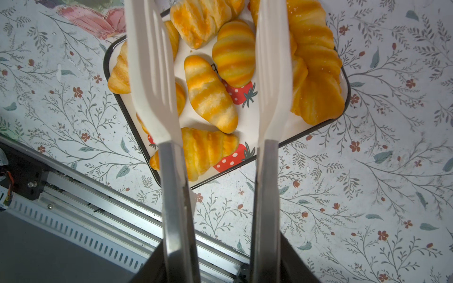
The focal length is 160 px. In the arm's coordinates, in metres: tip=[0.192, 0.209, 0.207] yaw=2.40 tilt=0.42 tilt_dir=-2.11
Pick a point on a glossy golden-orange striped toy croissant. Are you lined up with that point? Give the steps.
Glossy golden-orange striped toy croissant: pixel (233, 48)
Going straight down, the gripper lands at: (232, 162)
Offset right in the image: about 0.003 m
Offset up in the image: about 0.159 m
Image right, in the arm's axes = (cos(yaw), sin(yaw)) = (cos(2.40), sin(2.40)) = (-0.737, 0.675)
Image up, in the arm's axes = (-sin(yaw), cos(yaw)) = (-0.675, -0.737)
Move = offset right * image right + offset up * image up = 0.003 * (-0.737, 0.675) + 0.159 * (-0.675, -0.737) = (-0.110, -0.115) m
Target = tip + move = (0.192, 0.209) + (-0.110, -0.115) = (0.082, 0.094) m
Length of the move = sqrt((-0.110)^2 + (-0.115)^2) = 0.159 m
Lined up (within 0.02 m)? 0.159 >= 0.02, so no
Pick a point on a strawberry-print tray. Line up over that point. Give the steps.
Strawberry-print tray: pixel (244, 95)
Going straight down, the gripper lands at: (232, 162)
Offset right in the image: about 0.021 m
Offset up in the image: about 0.107 m
Image right, in the arm's axes = (cos(yaw), sin(yaw)) = (cos(2.40), sin(2.40)) = (-0.737, 0.675)
Image up, in the arm's axes = (-sin(yaw), cos(yaw)) = (-0.675, -0.737)
Move = offset right * image right + offset up * image up = 0.021 * (-0.737, 0.675) + 0.107 * (-0.675, -0.737) = (-0.088, -0.065) m
Target = tip + move = (0.192, 0.209) + (-0.088, -0.065) = (0.104, 0.144) m
Length of the move = sqrt((-0.088)^2 + (-0.065)^2) = 0.109 m
Already lined up (within 0.02 m)? 0.109 >= 0.02, so no
